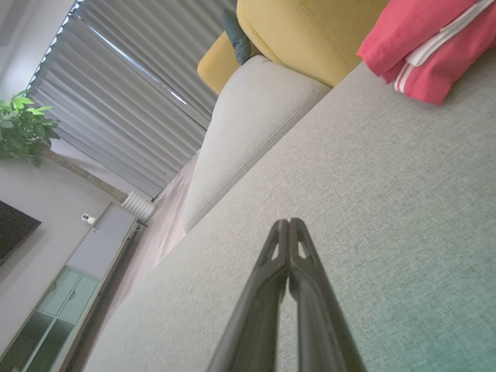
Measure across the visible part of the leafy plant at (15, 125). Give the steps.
Real span ≈ 68.0 cm
Edge pixels: (8, 100), (25, 161)
Apparent span = sqrt((25 - 8)^2 + (161 - 100)^2) = 63 px
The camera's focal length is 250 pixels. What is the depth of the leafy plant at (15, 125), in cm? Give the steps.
Depth = focal length * real span / apparent span = 250 * 68.0 / 63 = 269.8 cm
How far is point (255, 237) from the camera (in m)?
0.267
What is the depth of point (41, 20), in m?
2.785
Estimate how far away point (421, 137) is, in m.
0.188
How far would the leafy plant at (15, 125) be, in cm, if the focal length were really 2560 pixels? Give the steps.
Depth = focal length * real span / apparent span = 2560 * 68.0 / 63 = 2763.2 cm
